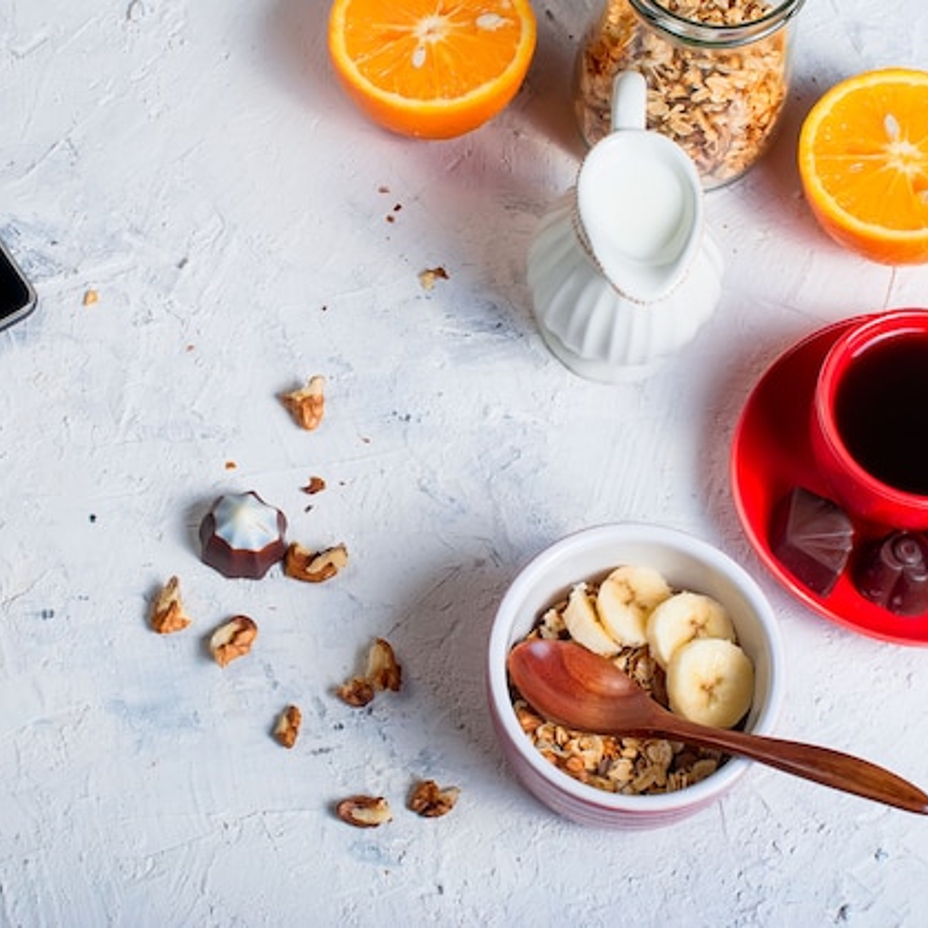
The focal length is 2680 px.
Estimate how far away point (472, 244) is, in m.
0.979
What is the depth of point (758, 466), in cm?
94.1
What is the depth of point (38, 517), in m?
0.960
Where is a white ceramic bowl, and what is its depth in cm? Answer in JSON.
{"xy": [678, 574], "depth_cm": 91.2}
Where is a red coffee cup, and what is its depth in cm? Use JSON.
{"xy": [924, 432], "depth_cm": 90.3}
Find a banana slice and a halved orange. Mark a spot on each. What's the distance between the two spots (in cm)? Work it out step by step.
Banana slice: pixel (709, 683), depth ≈ 89.8 cm
Halved orange: pixel (902, 165), depth ≈ 94.0 cm
Gap across the image ≈ 19.3 cm
Depth gap = 94.0 - 89.8 = 4.2 cm
Distance = √(gap across the image² + depth gap²) = √(19.3² + 4.2²) = 19.8 cm
